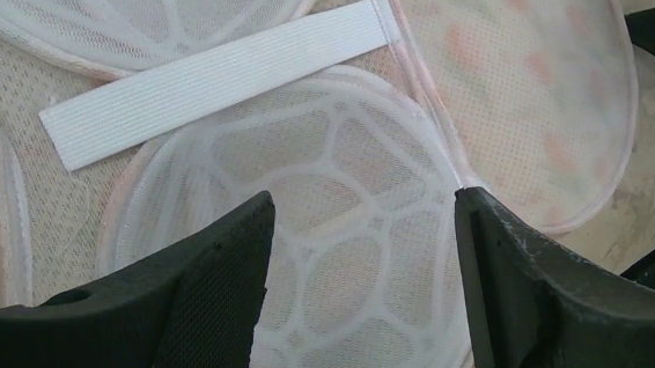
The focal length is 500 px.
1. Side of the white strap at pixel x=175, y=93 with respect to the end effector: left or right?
To grasp the white strap at pixel x=175, y=93, the jaws have to slide left.
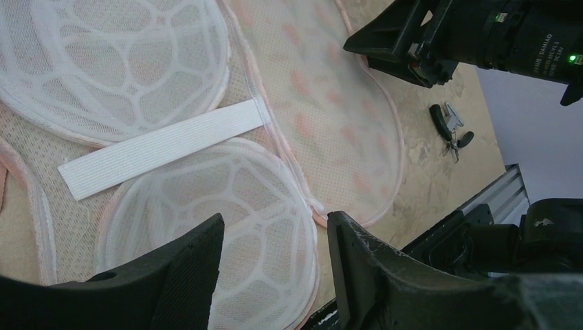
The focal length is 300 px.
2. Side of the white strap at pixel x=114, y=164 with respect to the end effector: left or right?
To grasp the white strap at pixel x=114, y=164, the jaws have to slide left.
